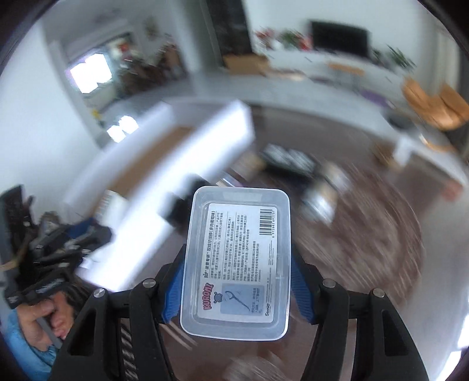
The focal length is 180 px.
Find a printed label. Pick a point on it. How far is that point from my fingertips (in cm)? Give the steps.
Where the fingertips would meet: at (239, 251), depth ≈ 12.9 cm
Printed label: at (238, 266), depth ≈ 10.1 cm
Ahead = object depth − fingertip depth = 10.1 − 12.9 = -2.8 cm
Right of the fingertips ≈ -0.1 cm
Down from the fingertips ≈ 0.2 cm
Straight-line distance = √(ahead² + right² + down²) = √((-2.8)² + (-0.1)² + 0.2²) = 2.8 cm
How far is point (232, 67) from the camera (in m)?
2.296
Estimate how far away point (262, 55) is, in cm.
204.5
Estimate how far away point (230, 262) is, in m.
0.102
